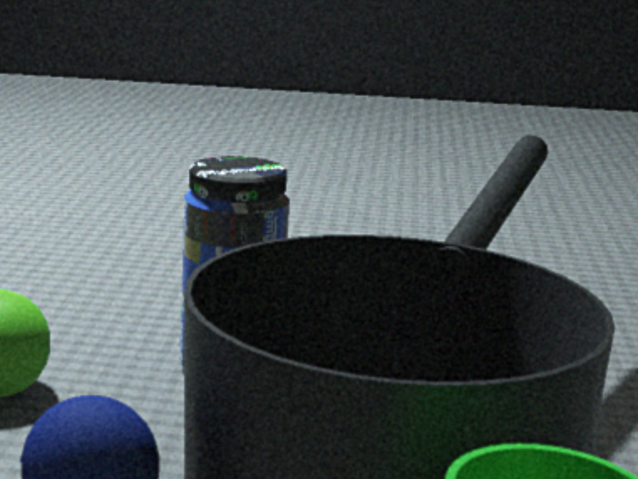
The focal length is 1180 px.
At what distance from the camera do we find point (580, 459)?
438 millimetres

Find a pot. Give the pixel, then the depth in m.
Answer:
(360, 449), 0.483 m

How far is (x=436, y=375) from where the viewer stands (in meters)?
0.675

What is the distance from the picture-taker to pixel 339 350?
2.216ft

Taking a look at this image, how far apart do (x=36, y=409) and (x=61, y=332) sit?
12.1 centimetres

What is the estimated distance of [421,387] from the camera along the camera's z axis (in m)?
0.473

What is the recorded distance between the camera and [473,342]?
25.99 inches

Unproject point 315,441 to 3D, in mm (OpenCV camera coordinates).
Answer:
(-1, 83, 488)

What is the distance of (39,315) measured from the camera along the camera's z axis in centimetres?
68.5

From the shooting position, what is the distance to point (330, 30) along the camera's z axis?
1.684 m

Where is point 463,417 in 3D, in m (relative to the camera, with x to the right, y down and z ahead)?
(0.057, 0.072, 0.480)

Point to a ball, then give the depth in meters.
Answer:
(89, 464), 0.521 meters

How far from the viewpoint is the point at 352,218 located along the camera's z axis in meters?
1.103
